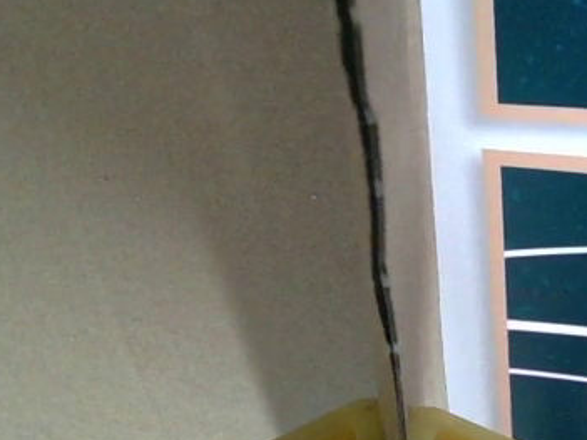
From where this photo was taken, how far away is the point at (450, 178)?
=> around 40.1 centimeters
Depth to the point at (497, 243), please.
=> around 42.1 centimeters
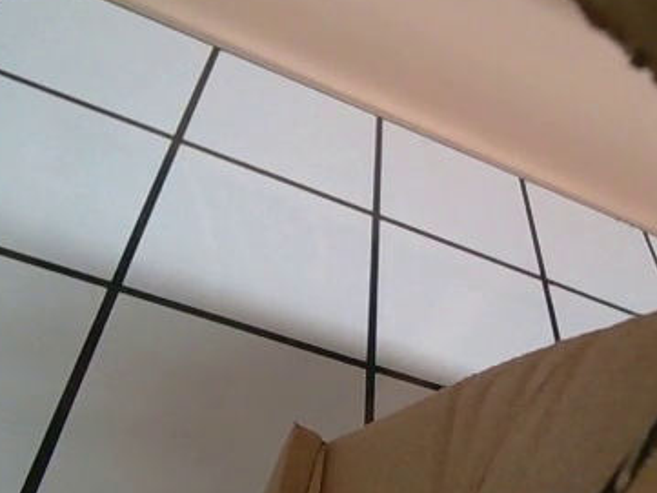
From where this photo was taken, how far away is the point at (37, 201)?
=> around 28.3 centimeters
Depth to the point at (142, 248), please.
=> around 28.6 centimeters
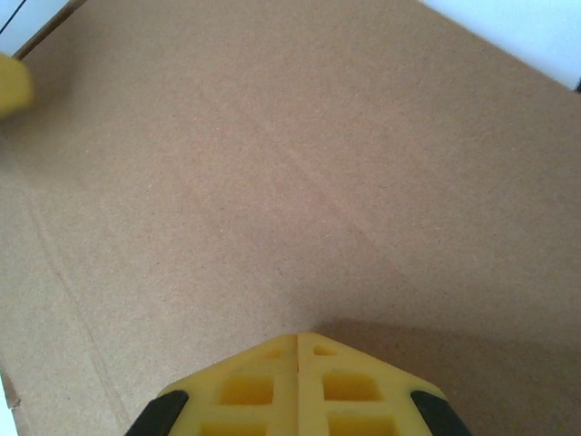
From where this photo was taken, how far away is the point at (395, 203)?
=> around 10.5 centimeters
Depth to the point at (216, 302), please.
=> around 11.3 centimeters
